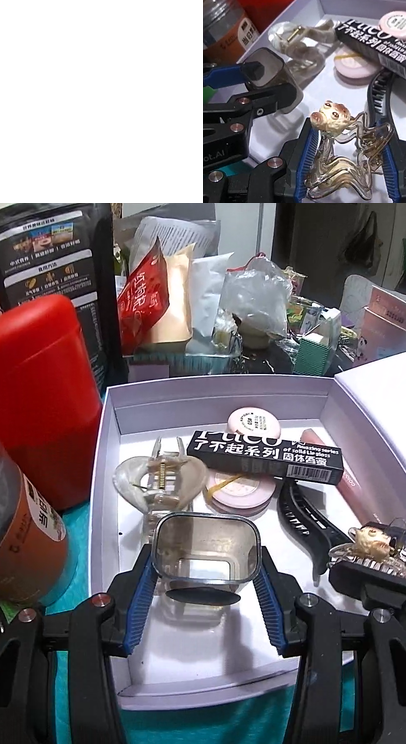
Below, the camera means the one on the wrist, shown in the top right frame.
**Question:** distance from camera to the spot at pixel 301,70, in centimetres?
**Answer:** Approximately 21.2 cm.

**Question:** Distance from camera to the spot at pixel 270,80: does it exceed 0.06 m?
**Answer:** yes

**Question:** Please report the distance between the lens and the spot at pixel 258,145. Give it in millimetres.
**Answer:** Maybe 211 mm.

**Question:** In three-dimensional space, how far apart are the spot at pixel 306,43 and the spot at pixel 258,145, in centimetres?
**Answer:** Somewhere around 12.2 cm.

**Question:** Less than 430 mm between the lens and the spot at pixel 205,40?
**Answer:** yes

